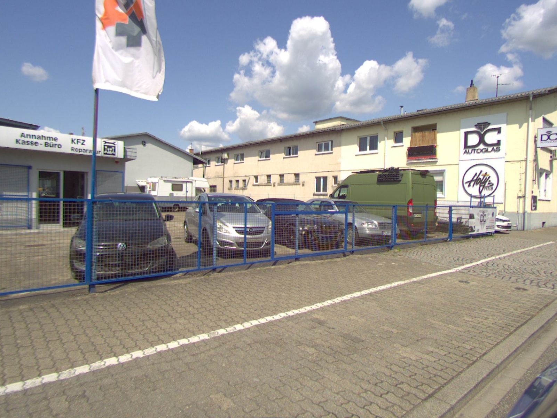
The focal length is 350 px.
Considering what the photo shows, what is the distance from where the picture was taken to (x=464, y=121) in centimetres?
2176

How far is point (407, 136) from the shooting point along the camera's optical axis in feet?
80.9

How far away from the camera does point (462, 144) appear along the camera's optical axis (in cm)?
2195

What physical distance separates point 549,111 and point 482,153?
431 centimetres

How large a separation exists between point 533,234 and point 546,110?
8.28 m

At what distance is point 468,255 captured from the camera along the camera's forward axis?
371 inches

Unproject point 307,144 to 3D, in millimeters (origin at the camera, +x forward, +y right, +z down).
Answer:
(31968, 2706, -5710)

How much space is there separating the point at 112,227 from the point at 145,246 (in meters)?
0.98

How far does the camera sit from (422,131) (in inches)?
927

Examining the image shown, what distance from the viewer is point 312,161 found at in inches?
1243

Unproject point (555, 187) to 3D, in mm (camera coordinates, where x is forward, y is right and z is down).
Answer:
(22421, 17655, -1302)

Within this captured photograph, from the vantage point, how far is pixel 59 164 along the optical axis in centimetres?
1238

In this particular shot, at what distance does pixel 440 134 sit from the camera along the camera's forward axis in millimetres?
22930

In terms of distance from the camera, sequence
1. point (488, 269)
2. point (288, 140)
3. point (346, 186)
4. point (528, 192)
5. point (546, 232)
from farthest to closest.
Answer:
point (288, 140), point (528, 192), point (546, 232), point (346, 186), point (488, 269)

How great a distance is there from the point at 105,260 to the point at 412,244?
9.36 metres

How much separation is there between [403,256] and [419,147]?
17.0m

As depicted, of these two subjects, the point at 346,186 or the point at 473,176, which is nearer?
the point at 346,186

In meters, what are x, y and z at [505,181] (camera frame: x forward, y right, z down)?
(20.17, 13.08, -1.52)

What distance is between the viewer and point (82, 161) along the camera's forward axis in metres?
12.9

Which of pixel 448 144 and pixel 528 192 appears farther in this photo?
pixel 448 144

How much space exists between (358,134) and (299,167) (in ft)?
22.8

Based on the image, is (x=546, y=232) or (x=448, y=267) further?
(x=546, y=232)

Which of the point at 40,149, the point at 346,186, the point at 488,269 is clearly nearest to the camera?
the point at 488,269
